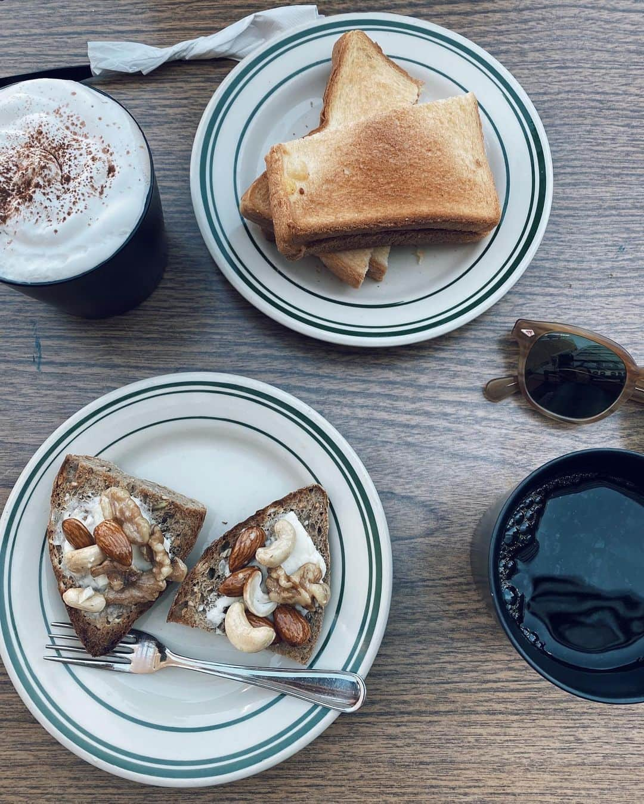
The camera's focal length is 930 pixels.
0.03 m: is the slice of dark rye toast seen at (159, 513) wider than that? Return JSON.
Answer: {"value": true}
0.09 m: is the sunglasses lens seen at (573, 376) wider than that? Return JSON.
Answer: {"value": false}
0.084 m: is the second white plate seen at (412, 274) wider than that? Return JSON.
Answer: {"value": true}
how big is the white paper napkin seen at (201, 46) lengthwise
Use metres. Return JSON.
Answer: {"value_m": 0.120}
